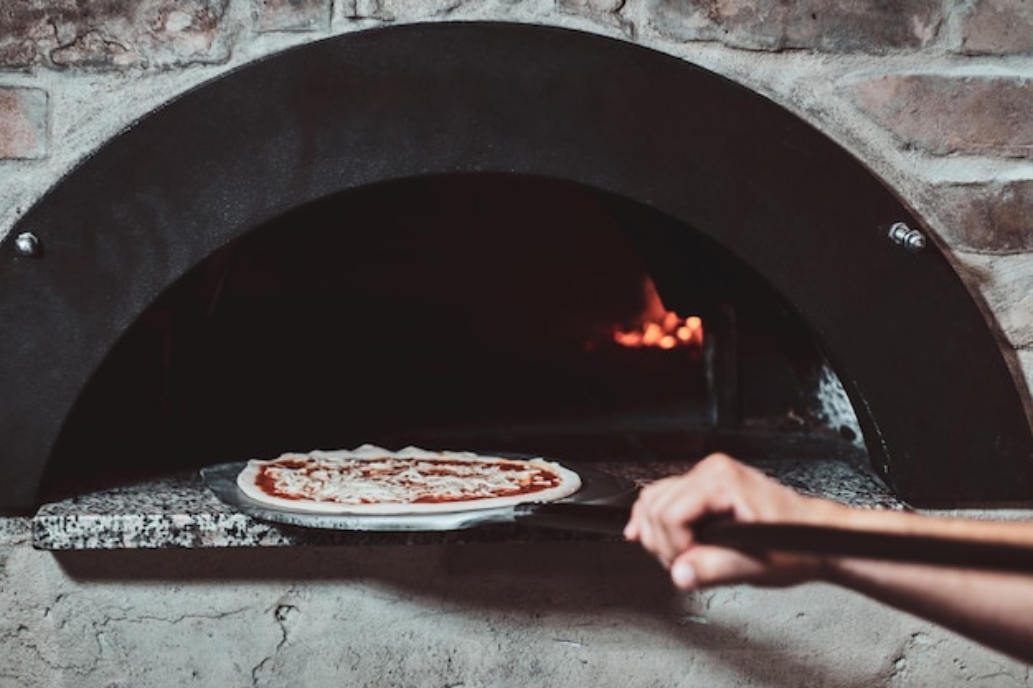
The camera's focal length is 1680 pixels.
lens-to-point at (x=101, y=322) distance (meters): 1.44
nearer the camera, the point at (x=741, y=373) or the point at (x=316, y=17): point at (x=316, y=17)
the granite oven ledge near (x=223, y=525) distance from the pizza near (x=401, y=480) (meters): 0.17
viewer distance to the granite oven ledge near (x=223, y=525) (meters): 1.42
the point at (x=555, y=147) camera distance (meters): 1.45
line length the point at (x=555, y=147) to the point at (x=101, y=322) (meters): 0.42
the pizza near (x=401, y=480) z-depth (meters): 1.50
